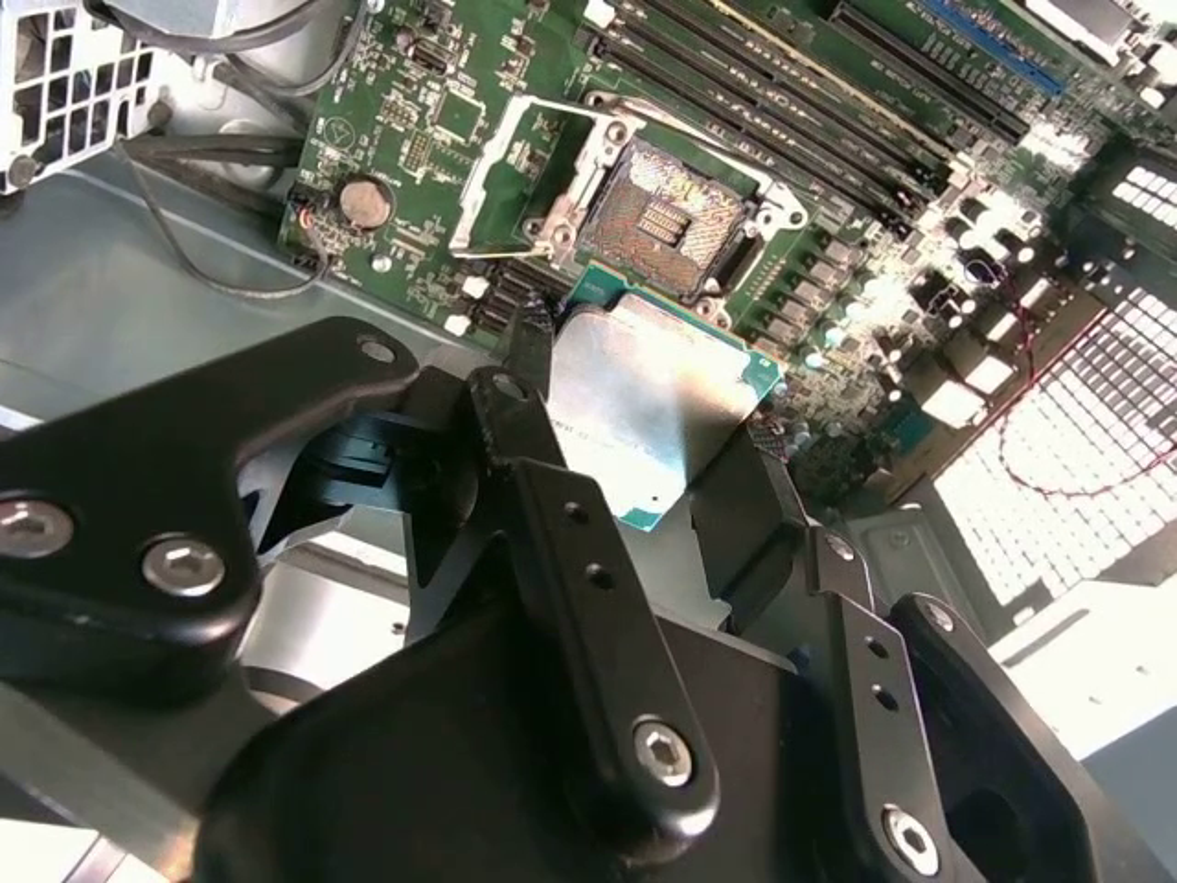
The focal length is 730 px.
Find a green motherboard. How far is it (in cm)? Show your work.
Pixel: (815, 173)
Edge pixels: (293, 250), (1039, 250)
Size in the image = 1039 - 293 = 746 px
Physical size ≈ 31.7 cm
Distance = focal length × physical size / size in the image = 730 × 31.7 / 746 = 31.0 cm
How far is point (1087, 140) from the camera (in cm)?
27.9
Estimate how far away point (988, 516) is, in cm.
29.8
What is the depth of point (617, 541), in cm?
8.8
